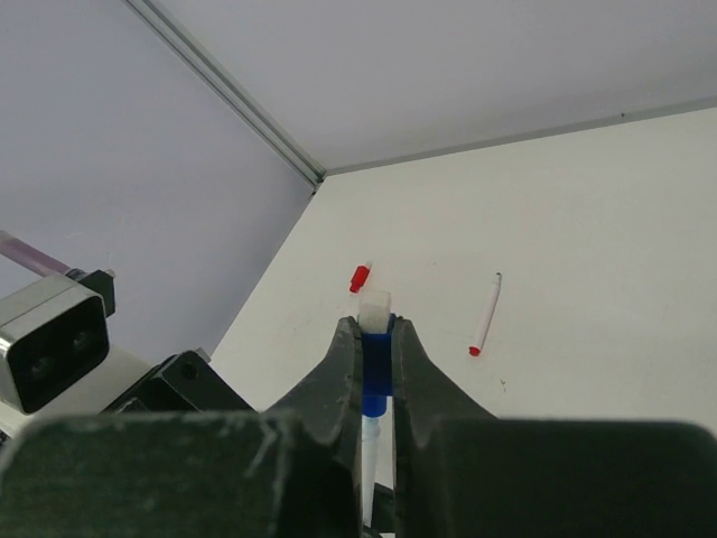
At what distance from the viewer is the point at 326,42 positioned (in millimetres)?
608

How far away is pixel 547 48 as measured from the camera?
463 mm

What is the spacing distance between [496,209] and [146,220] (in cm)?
51.6

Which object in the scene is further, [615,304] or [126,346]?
[126,346]

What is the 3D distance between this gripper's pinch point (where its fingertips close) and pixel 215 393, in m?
0.116

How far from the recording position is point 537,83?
50.1 cm

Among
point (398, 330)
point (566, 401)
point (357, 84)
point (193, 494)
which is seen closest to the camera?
point (193, 494)

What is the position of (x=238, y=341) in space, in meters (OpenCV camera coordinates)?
(-0.174, 0.105, 0.713)

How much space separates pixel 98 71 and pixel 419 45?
45.7cm

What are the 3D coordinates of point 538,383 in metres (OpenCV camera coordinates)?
(0.141, 0.090, 0.371)

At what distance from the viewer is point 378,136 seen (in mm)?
716

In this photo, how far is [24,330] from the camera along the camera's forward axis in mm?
178

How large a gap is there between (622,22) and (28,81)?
69.4 cm

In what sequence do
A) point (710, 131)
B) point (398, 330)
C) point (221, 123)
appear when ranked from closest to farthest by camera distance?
point (398, 330) < point (710, 131) < point (221, 123)

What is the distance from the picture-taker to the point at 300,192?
91.0 centimetres

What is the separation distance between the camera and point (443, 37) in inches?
20.20

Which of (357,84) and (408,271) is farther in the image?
(357,84)

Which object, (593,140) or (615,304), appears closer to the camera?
(615,304)

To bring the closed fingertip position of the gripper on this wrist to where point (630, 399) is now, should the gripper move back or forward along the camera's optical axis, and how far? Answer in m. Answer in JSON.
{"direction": "forward", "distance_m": 0.171}

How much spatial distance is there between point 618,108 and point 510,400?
319mm

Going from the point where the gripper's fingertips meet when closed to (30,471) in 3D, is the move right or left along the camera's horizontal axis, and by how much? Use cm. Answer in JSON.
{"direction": "left", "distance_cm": 2.9}

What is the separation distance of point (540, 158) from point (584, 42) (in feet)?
0.427

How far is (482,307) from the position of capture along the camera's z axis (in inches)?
17.92

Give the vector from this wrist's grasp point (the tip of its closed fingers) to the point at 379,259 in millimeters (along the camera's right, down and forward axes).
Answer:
(20, -31, 464)

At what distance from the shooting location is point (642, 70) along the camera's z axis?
431 millimetres

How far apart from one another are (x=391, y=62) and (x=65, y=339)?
0.503m

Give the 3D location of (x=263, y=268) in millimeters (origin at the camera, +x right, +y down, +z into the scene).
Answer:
(-167, -1, 873)
